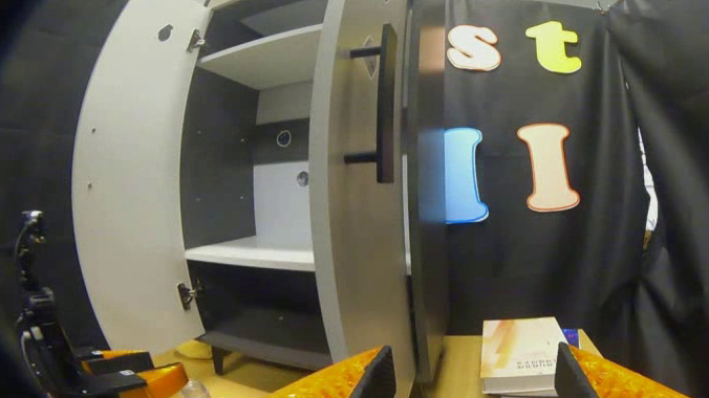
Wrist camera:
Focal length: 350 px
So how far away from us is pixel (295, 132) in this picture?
85.6 centimeters

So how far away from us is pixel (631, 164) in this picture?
73.0 centimeters

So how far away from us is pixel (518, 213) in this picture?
81.9 centimeters

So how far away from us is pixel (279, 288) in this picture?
83.2 centimeters

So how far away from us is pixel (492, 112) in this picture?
87.5 centimeters

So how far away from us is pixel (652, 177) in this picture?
68.1 centimeters

